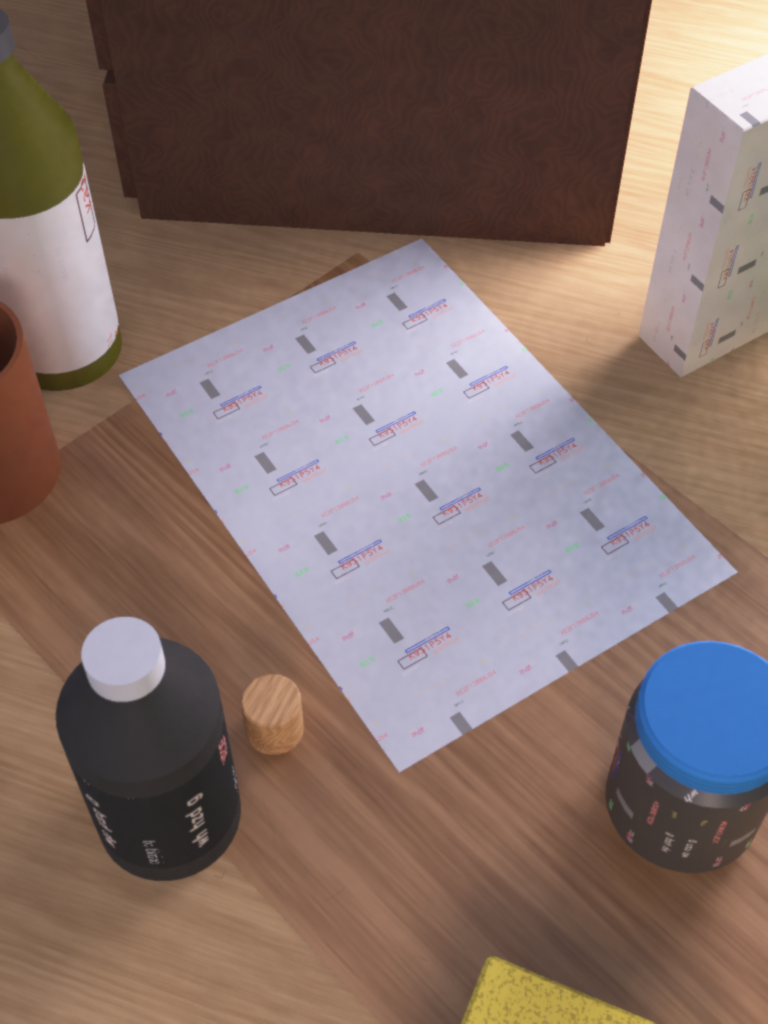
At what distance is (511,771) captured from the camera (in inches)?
26.32

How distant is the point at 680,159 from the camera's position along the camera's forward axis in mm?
722

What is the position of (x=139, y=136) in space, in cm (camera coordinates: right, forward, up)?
(-14.5, 84.0, 22.3)

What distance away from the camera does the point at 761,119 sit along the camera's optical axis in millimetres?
675

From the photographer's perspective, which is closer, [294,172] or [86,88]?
[294,172]

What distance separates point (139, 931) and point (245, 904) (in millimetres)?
48

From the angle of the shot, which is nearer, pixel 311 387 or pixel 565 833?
pixel 565 833

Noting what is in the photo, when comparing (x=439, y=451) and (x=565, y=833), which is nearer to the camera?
(x=565, y=833)

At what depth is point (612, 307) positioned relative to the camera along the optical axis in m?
0.85

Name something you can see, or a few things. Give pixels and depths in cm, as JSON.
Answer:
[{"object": "cylinder", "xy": [272, 714], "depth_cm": 65.3}]

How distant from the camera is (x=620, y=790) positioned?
2.039 ft

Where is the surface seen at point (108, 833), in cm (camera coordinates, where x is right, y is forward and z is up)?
(-11.9, 60.8, -13.8)

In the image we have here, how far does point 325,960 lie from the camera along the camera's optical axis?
61.6 centimetres

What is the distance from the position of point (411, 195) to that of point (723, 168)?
0.22 m

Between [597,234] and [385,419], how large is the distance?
19.2 cm

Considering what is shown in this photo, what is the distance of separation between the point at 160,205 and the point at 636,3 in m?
0.32

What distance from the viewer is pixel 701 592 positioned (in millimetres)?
727

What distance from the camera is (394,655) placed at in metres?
0.70
